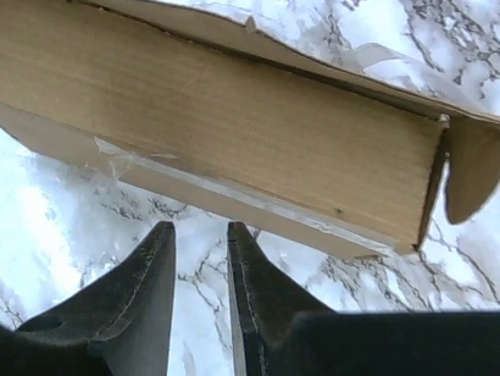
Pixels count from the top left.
Input: sideways offset the box at (177,100) vs gripper
Answer in m. Use a full sentence.
Output: With respect to the gripper tips, the lateral displacement of the box at (177,100) is 0.009 m left.
Input: 0.1 m forward along the gripper axis — would that still leave it short of the box at (177,100)? Reply YES or NO.
Output: NO
